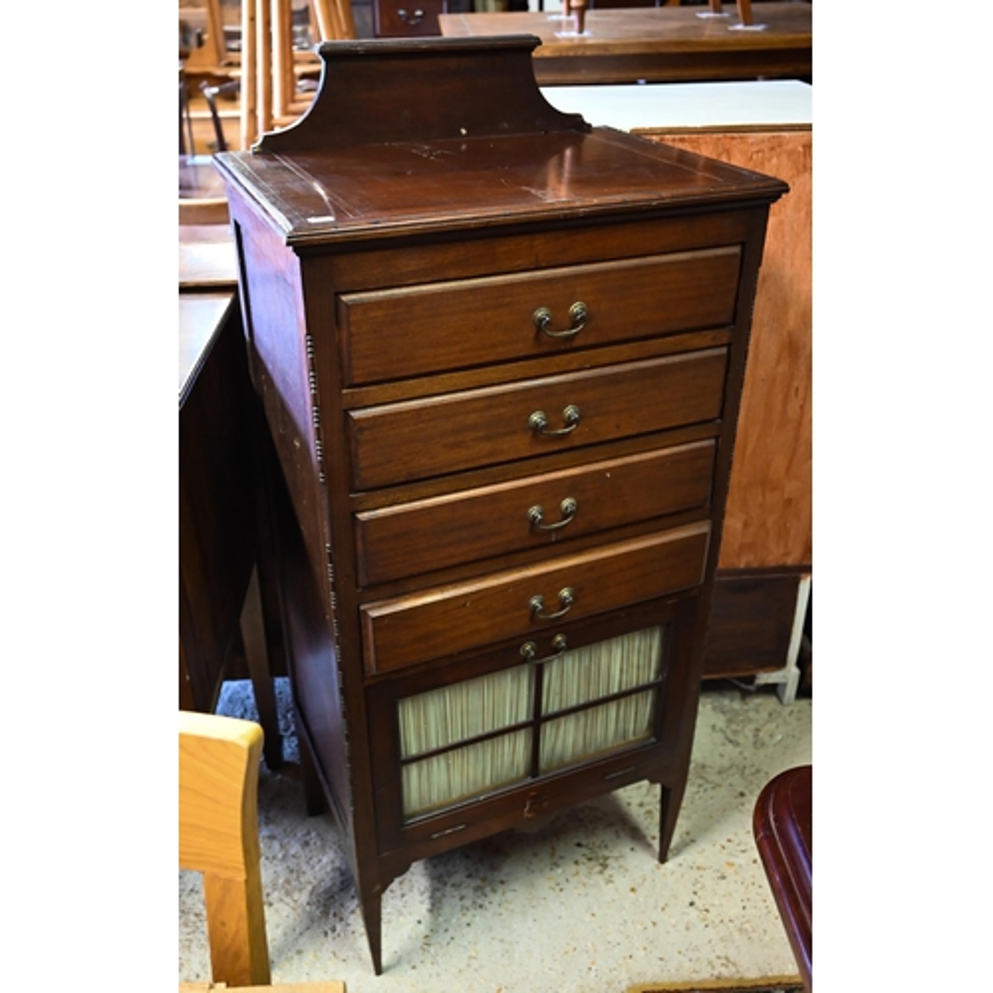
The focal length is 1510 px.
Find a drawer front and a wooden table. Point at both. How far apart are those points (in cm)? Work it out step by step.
Drawer front: at (517, 302), depth ≈ 161.2 cm
Wooden table: at (219, 513), depth ≈ 191.4 cm
Offset in the image plane ≈ 43.7 cm
Depth offset = 191.4 − 161.2 = 30.2 cm
Total distance = √(offset in the image plane² + depth offset²) = √(43.7² + 30.2²) = 53.1 cm
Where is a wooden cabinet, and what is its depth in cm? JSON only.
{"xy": [489, 441], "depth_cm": 167.1}
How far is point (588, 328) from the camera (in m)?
1.666
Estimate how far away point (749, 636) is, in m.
2.414
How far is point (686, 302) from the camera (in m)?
1.709
